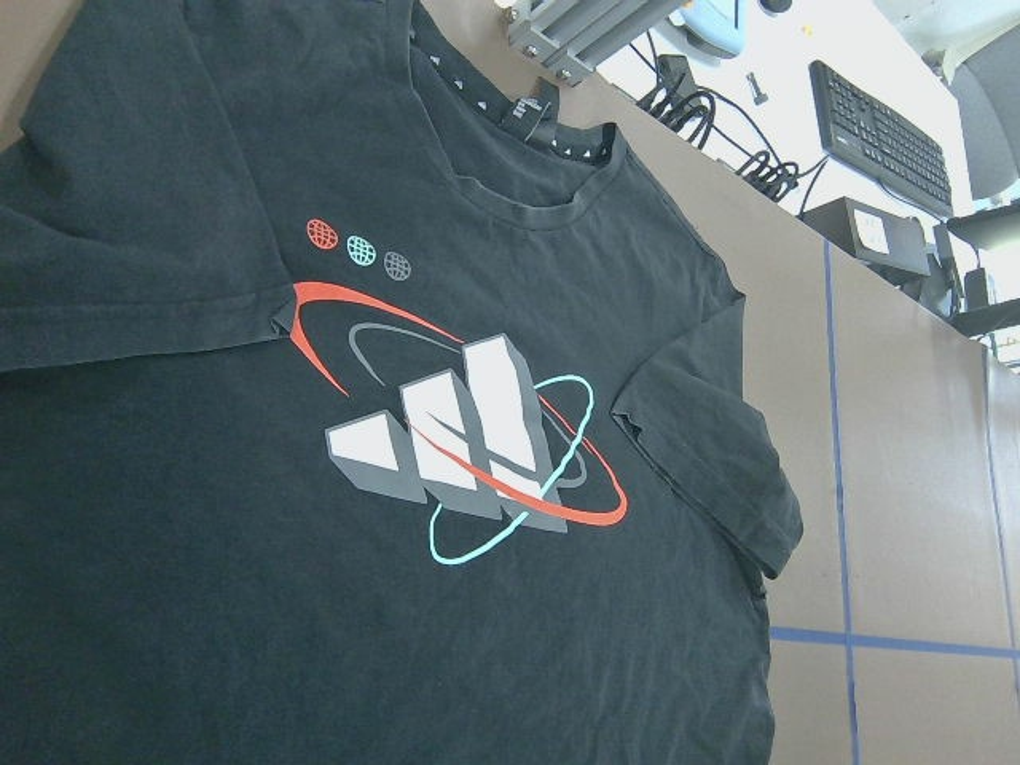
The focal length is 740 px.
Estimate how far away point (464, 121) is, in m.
0.472
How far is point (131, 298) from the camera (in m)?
0.321
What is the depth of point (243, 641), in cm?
32.6
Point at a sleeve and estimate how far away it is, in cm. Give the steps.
Position in the image: (681, 410)
Edge pixels: (668, 344), (799, 511)
Apparent size = √((799 − 668)² + (511 − 344)²) = 212 px
True size ≈ 15.9 cm
Distance from the camera = focal length × true size / apparent size = 740 × 15.9 / 212 = 55.5 cm
